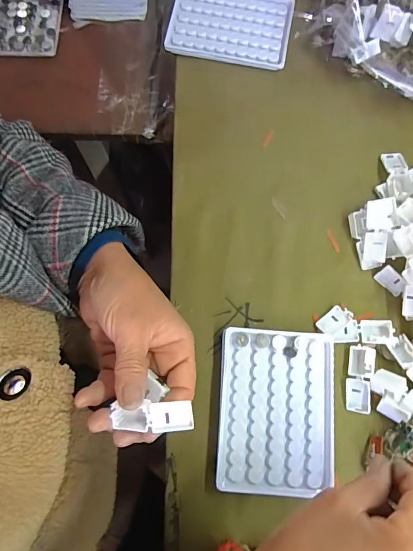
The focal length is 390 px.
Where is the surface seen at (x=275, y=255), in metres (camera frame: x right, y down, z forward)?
(0.066, -0.019, 0.376)

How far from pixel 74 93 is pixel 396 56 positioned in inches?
14.16

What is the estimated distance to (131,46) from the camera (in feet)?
1.57

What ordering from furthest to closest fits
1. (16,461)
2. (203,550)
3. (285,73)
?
1. (285,73)
2. (203,550)
3. (16,461)

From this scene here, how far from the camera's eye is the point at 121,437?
0.837 feet

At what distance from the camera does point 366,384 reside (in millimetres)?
334

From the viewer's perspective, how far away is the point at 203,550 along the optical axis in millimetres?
312

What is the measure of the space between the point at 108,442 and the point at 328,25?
49.6 cm

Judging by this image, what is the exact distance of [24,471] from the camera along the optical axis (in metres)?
0.26

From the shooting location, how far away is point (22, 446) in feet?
0.83

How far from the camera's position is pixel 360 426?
0.34m

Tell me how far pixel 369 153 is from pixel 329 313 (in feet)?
0.56

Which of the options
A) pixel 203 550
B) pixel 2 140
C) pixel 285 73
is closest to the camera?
pixel 203 550

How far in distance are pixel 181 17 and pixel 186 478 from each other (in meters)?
0.47

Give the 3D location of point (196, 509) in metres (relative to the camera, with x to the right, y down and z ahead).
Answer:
(-0.008, 0.194, 0.322)

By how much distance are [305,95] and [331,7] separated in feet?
0.35

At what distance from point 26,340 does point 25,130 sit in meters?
0.22

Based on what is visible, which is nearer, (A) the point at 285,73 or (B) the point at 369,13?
(B) the point at 369,13

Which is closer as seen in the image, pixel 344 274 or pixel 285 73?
pixel 344 274

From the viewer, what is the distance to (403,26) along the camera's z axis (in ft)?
1.21

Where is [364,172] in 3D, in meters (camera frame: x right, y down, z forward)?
(0.159, -0.104, 0.393)

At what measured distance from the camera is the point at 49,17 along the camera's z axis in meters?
0.49

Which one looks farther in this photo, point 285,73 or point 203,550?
point 285,73
